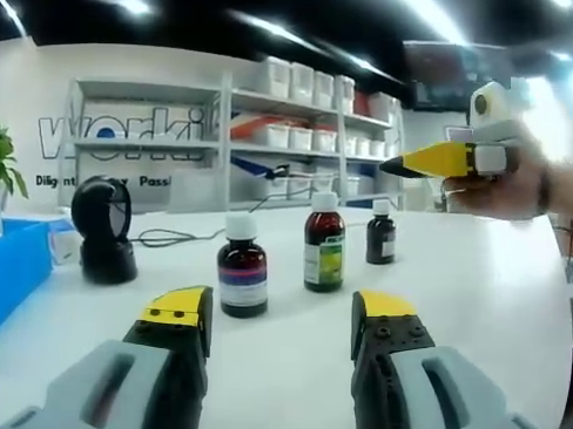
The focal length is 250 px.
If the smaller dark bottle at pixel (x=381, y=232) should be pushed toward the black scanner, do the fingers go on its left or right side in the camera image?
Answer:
Right
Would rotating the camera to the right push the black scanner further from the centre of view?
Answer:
Yes
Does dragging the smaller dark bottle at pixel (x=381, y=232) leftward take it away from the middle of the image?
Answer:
No
